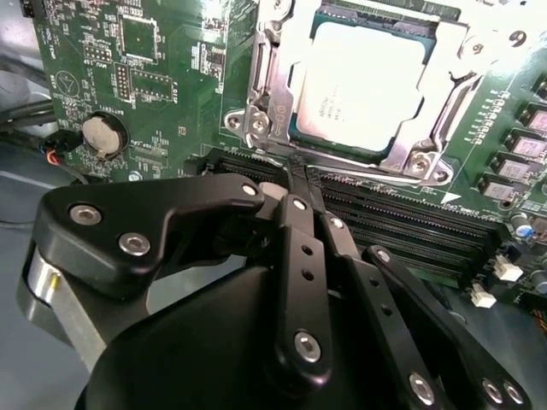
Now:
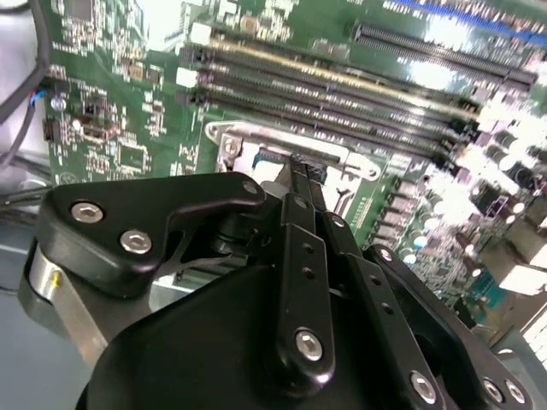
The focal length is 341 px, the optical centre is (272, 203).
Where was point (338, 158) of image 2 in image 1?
[457, 11]
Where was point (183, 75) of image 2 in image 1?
out of view
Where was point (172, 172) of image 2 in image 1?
[194, 61]
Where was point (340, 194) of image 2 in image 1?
[455, 82]
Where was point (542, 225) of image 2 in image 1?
out of view
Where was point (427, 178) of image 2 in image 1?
out of view
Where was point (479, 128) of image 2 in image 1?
out of view
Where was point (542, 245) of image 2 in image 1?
out of view
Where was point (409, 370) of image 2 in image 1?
on the gripper
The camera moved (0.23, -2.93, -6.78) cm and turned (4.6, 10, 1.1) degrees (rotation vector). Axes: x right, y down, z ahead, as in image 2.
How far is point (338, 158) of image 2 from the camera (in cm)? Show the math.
Same point in image 1: (457, 11)
Lens distortion: small
Corrected for the turn = (457, 11) rotated by (-4.6, -10, -1.1) degrees = (378, 55)
Shift in y = 55 - 158 = -103 px
Pixels from centre = 55 - 203 = -148 px
Depth = (focal length * move down - pixels from centre * move ahead) / shift = (341 * (-2.93) - (-148) * (-6.78)) / (-103) = (-999.13 - 1003.44) / (-103) = -2002.57 / (-103) = 19.4 cm
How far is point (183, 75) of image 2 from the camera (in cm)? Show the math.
Same point in image 1: out of view, so can't triangulate
Depth: about 15.9 cm
